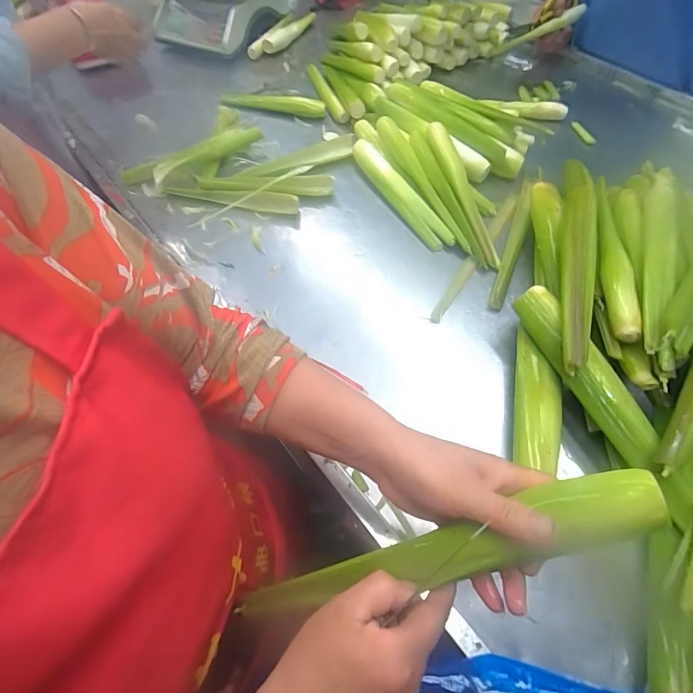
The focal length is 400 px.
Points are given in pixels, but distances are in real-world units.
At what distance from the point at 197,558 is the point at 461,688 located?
263 millimetres

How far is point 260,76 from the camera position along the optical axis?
0.962m

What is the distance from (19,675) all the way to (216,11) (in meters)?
1.200

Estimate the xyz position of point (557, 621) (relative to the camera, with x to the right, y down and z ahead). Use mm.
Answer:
(202, 262, 381)

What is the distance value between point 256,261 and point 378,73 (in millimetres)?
524

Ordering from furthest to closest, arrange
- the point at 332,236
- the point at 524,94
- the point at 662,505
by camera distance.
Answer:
1. the point at 524,94
2. the point at 332,236
3. the point at 662,505

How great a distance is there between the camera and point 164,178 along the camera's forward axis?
0.733 m

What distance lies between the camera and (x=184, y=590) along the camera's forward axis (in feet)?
0.729

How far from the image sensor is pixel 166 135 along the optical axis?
1057 millimetres

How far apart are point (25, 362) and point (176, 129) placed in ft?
3.568

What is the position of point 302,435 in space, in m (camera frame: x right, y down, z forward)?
(-0.034, 0.069, 0.313)

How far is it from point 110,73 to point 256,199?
653 mm

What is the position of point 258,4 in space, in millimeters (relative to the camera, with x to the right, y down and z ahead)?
(-220, -864, 1005)

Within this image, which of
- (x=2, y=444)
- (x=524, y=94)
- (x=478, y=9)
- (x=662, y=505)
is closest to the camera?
(x=2, y=444)

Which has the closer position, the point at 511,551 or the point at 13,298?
the point at 13,298

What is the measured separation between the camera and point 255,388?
1.028 ft

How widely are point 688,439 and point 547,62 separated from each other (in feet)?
3.327

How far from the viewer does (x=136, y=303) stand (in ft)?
0.809

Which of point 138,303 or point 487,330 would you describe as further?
point 487,330

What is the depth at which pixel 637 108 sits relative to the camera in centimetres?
85.4

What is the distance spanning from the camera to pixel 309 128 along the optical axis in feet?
2.787

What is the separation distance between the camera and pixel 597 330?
477mm

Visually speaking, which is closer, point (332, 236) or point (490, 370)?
point (490, 370)
